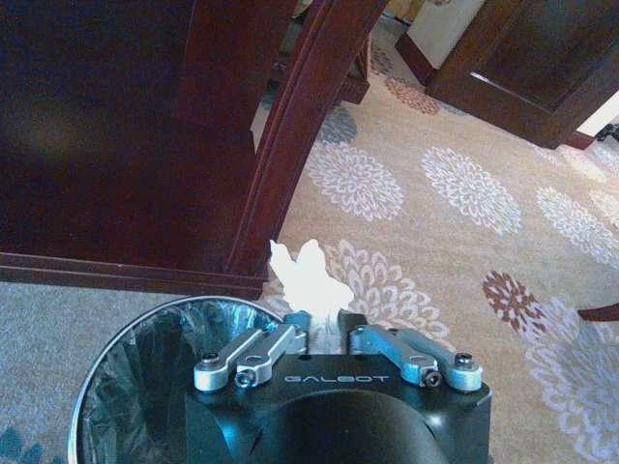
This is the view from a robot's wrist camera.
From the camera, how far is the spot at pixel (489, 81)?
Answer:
Approx. 5.9 ft
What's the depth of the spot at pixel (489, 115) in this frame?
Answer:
Approx. 6.2 ft
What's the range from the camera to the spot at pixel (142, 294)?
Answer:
Approx. 2.1 ft
